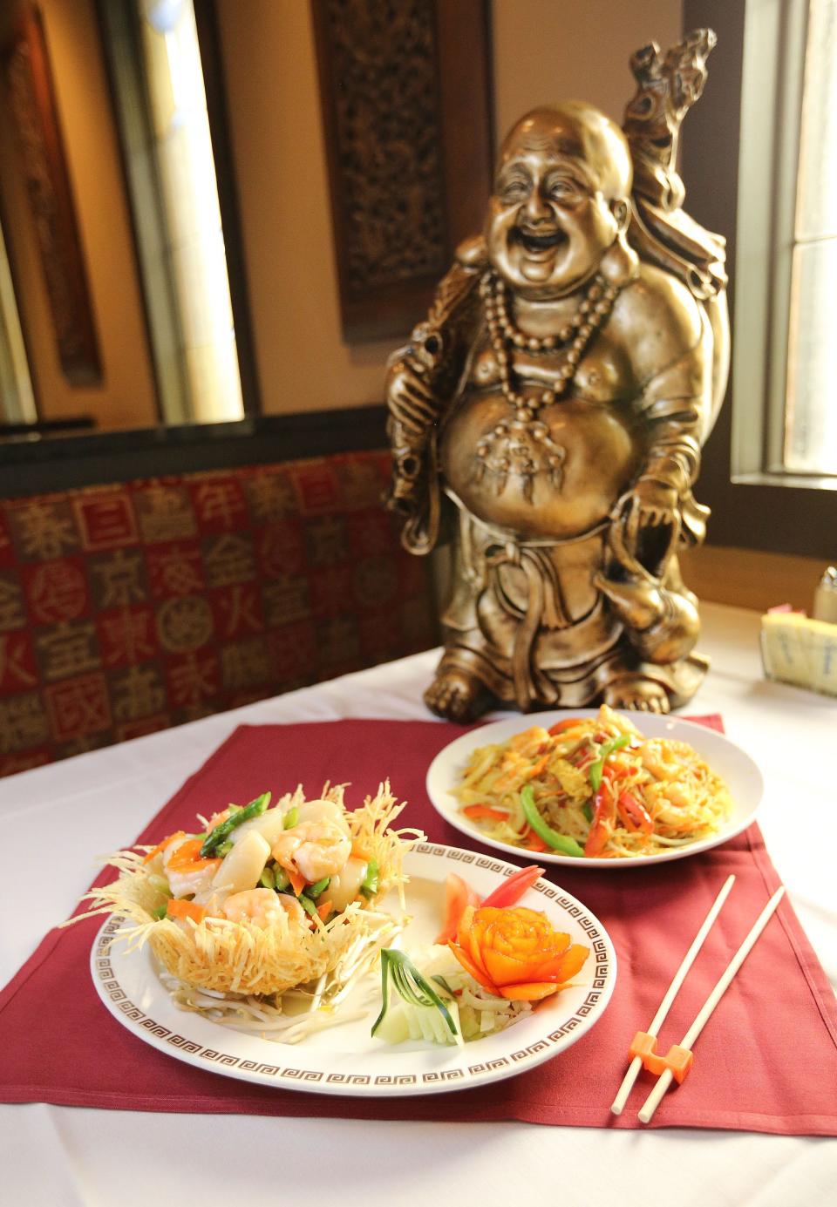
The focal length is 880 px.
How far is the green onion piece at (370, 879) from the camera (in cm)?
59.8
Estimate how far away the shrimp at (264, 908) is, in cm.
53.6
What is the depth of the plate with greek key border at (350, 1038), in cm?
49.6
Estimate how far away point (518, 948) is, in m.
0.517
